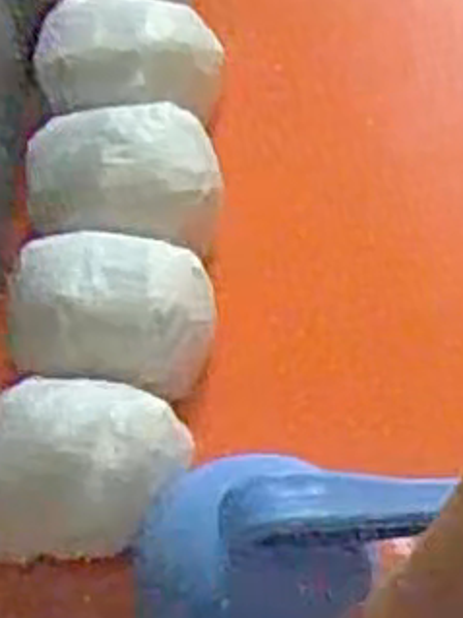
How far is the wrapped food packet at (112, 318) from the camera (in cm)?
57.6
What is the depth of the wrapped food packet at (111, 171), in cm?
61.0
